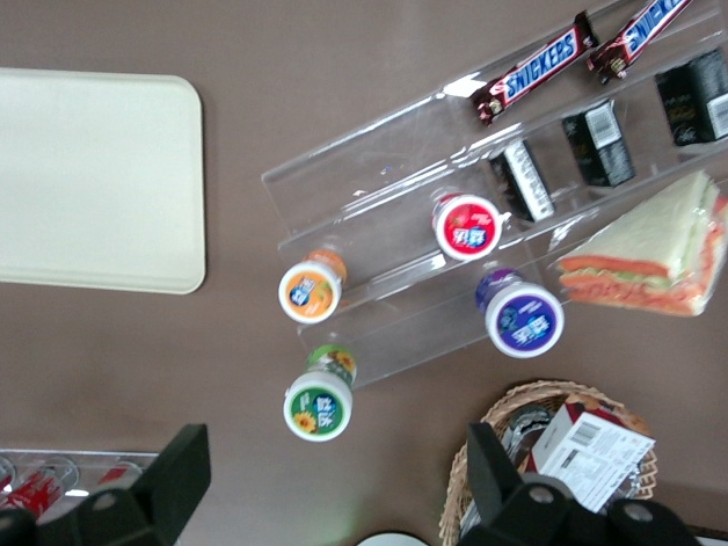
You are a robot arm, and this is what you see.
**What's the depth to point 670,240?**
Around 0.311 meters.

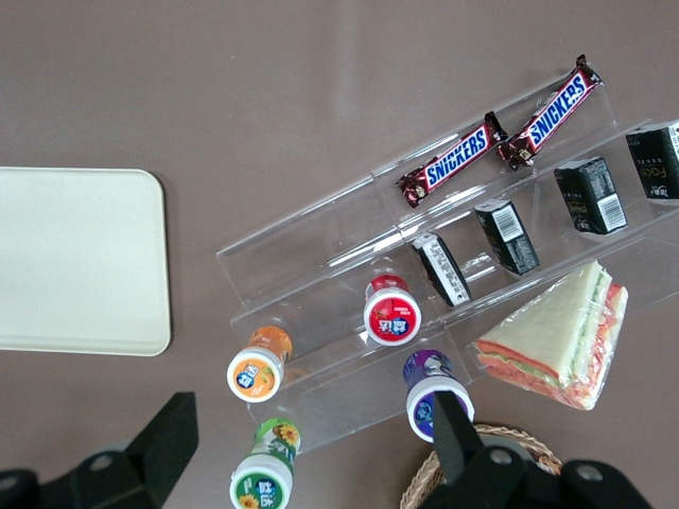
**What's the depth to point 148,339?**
Around 0.595 meters.

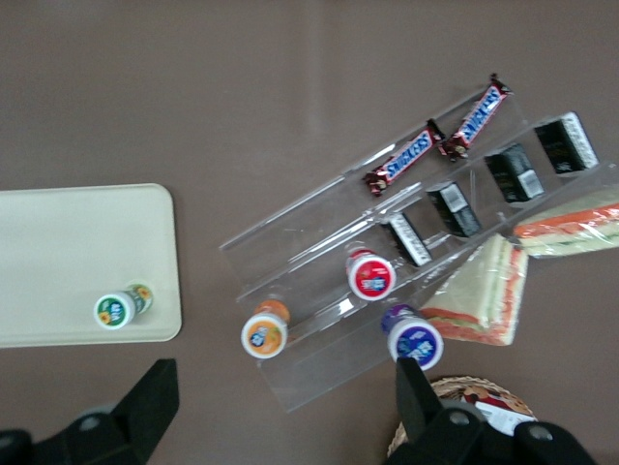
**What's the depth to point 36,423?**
Around 0.657 meters.

